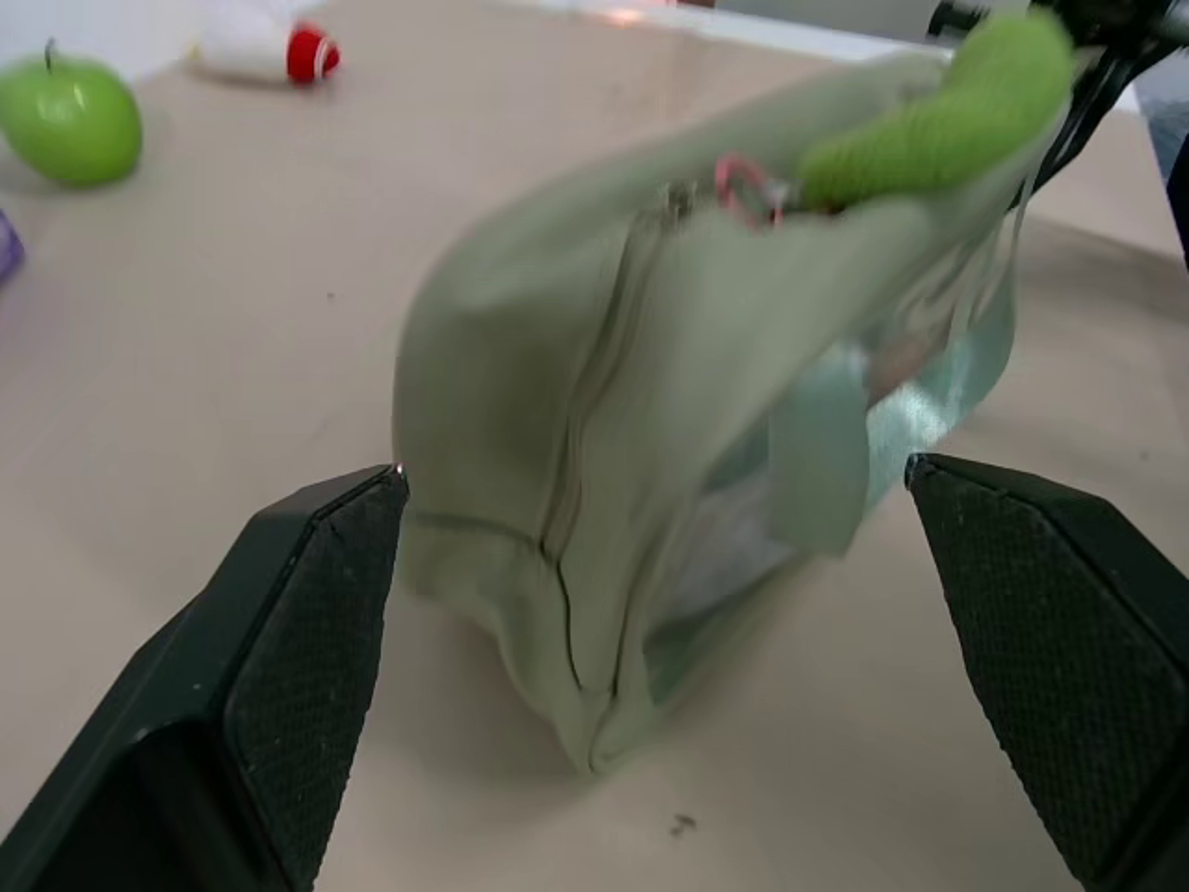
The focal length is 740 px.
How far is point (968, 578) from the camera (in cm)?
8.9
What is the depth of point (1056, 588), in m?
0.072
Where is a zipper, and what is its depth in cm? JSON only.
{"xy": [658, 222], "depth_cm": 14.5}
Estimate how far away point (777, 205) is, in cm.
16.1
